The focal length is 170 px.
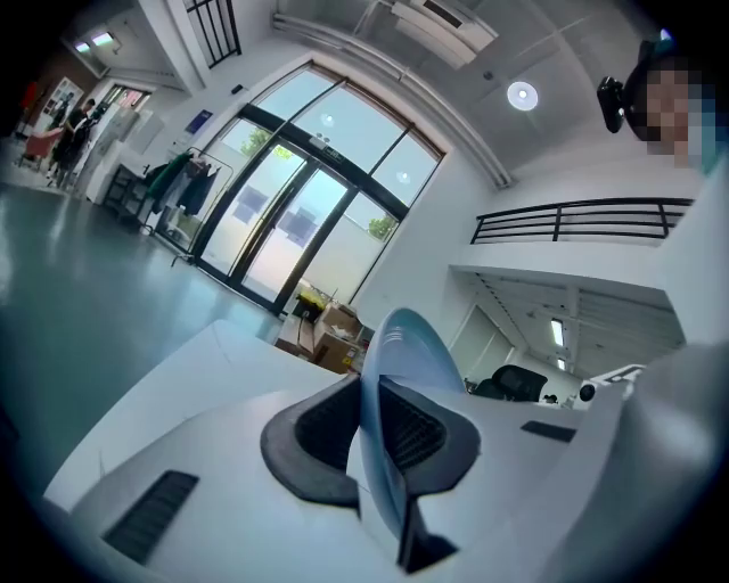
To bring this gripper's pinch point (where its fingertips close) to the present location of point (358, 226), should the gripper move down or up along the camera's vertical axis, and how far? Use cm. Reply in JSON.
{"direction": "up", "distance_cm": 110.8}

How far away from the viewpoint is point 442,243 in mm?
2868

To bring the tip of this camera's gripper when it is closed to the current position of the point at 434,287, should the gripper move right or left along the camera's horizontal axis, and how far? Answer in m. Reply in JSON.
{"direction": "right", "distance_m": 1.236}

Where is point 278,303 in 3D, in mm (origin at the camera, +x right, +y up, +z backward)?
(-1330, -202, -2479)

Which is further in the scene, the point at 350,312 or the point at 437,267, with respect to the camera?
the point at 437,267

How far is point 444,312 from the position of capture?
312.3 centimetres

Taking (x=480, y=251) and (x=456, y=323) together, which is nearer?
(x=480, y=251)

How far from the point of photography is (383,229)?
111.88 inches

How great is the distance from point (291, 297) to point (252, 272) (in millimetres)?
708

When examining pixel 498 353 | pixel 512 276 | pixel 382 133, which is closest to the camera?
pixel 512 276

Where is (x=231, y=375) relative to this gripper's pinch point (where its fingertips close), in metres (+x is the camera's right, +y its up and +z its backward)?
(-0.278, -0.119, -0.166)

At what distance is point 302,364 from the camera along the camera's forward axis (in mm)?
480

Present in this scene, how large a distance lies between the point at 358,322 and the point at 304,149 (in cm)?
280.0

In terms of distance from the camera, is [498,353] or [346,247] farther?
[498,353]

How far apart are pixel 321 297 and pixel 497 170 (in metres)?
4.376

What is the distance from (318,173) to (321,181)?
14.9 cm

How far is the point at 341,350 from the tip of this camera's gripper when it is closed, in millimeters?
1855

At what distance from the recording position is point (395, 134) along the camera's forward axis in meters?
2.602

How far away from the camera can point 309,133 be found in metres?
2.139

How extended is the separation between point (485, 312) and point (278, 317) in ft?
14.112

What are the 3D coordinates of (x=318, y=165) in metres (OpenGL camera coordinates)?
(-0.741, 1.987, -2.335)

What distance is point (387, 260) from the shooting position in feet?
8.633

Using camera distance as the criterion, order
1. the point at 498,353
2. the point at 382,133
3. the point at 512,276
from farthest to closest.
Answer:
the point at 498,353 → the point at 382,133 → the point at 512,276

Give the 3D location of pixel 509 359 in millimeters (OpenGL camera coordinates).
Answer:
(4646, -2221, -4345)

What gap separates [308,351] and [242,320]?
91.5 centimetres

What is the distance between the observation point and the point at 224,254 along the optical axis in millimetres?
2136

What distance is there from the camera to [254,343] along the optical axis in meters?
0.424
